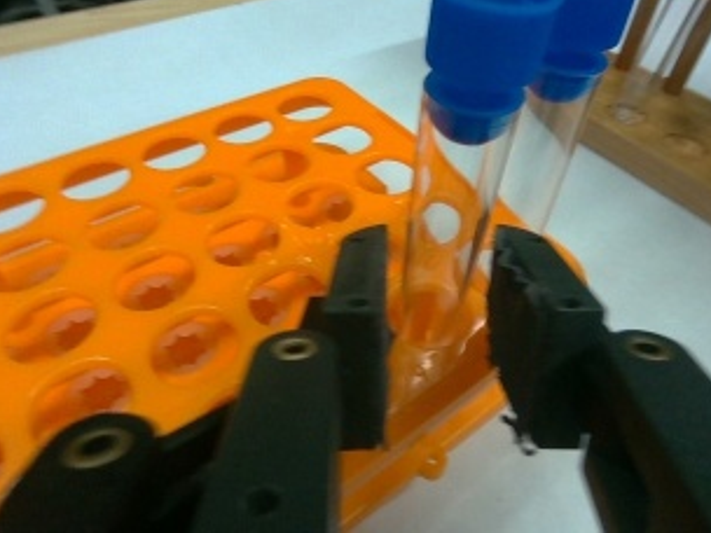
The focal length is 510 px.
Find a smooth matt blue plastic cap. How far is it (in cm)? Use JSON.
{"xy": [494, 8], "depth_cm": 5.5}
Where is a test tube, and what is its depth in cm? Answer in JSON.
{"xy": [548, 150], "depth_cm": 9.5}
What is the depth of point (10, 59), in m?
0.281
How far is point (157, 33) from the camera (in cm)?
30.9
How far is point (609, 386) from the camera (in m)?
0.067
